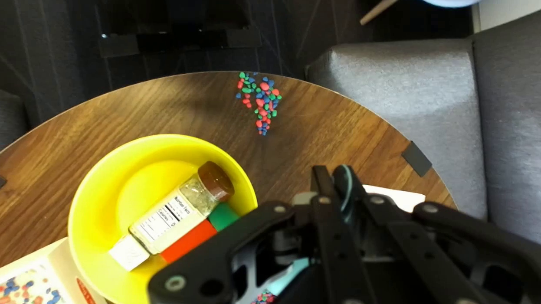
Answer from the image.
Is point (358, 207) set back farther from the camera than point (418, 82)? Answer in JSON. -> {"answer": false}
What depth does the camera see point (389, 136) at, in centimeters? Answer in JSON. -> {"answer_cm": 45.0}
Estimate, in the real 3D scene, the distance from point (418, 82) to point (533, 49). [centimeters] Answer in JSON. -> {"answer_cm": 39.3}
Determine whether point (524, 180) is positioned farther from the camera than point (10, 260). Answer in JSON. -> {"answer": true}
